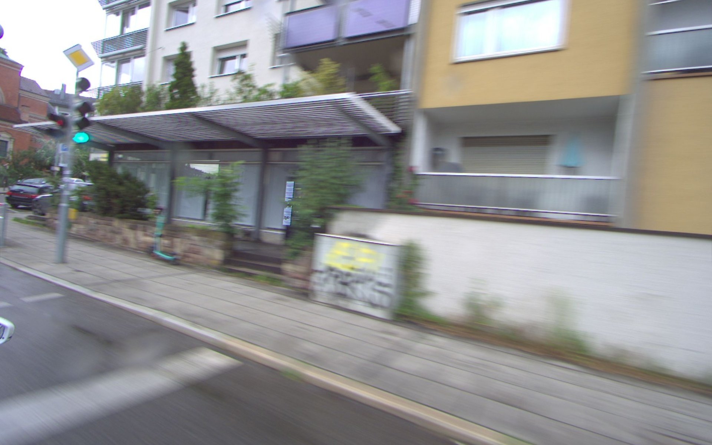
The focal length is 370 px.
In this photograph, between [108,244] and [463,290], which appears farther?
[108,244]

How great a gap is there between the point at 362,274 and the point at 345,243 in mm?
576

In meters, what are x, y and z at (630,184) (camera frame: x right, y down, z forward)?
(5.31, -0.91, 7.13)

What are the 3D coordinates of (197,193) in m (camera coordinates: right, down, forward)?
(-3.51, -0.82, 8.00)

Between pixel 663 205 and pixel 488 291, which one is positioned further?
pixel 663 205

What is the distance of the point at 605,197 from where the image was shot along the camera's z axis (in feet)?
24.9

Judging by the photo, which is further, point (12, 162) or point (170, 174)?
point (12, 162)

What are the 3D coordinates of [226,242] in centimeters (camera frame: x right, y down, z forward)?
(-297, 21, 826)

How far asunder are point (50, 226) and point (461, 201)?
13.0 metres

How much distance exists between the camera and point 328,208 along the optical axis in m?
7.20

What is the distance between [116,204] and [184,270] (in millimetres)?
4062

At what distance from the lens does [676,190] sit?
22.9 ft

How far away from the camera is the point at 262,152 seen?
11.5m

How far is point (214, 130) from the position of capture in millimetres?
10718

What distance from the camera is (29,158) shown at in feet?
118

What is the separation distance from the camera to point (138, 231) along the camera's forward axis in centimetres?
972

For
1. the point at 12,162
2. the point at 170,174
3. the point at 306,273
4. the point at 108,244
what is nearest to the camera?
the point at 306,273

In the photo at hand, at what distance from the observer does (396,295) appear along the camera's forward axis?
593cm

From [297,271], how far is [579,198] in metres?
6.12

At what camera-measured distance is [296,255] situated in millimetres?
7166

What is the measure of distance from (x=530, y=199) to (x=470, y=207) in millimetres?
1346

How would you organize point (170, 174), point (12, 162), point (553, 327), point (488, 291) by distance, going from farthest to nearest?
point (12, 162) → point (170, 174) → point (488, 291) → point (553, 327)

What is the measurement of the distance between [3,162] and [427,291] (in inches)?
1943
